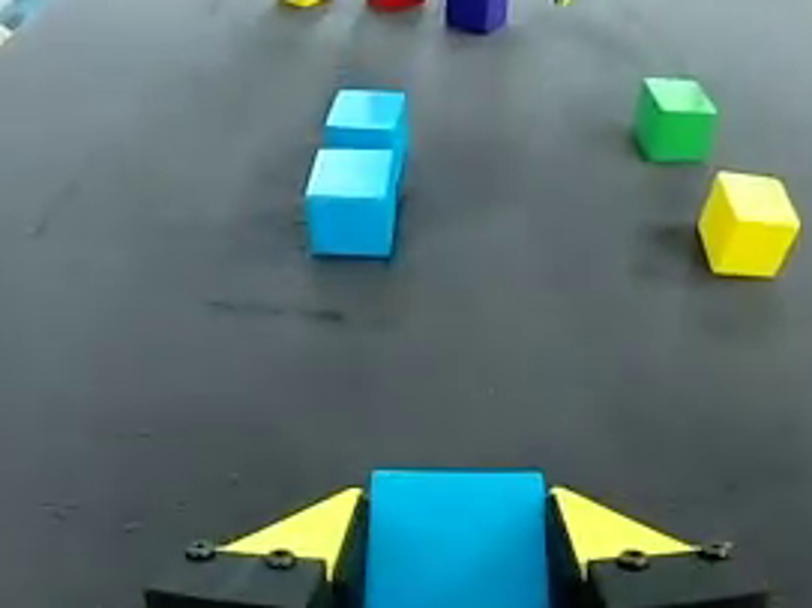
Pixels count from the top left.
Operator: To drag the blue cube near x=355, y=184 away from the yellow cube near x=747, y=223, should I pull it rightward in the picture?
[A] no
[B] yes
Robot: A
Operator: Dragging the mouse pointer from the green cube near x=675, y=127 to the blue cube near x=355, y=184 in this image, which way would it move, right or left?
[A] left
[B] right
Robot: A
